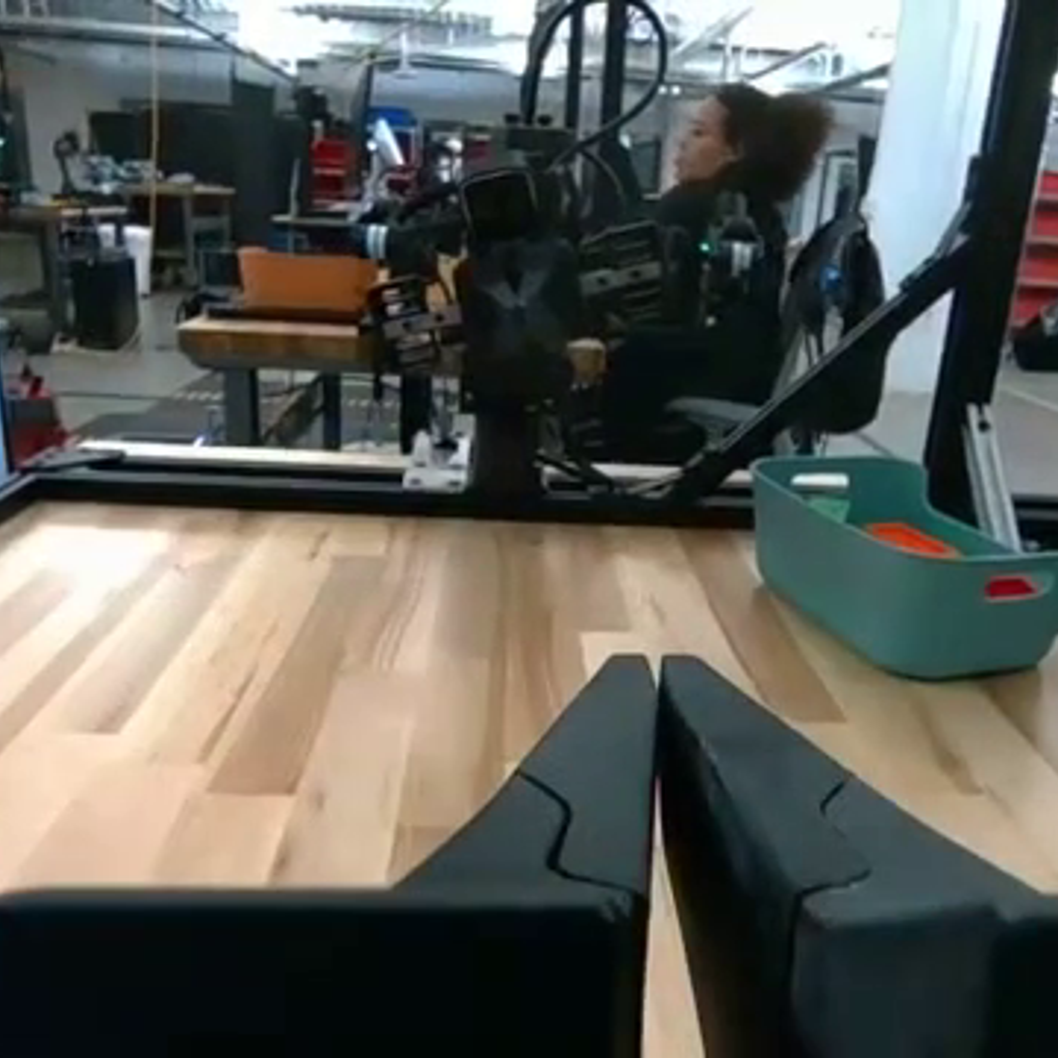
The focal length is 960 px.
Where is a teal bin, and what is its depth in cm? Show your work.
Pixel: (956, 615)
Endpoints: (757, 506), (1055, 631)
Apparent span = sqrt((1055 - 757)**2 + (631 - 506)**2) = 323 px
Actual span ~ 19.7 cm
Depth = focal length * actual span / apparent span = 960 * 19.7 / 323 = 58.6 cm
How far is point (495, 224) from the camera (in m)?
0.577
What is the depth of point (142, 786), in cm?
40.4
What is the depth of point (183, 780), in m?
0.410
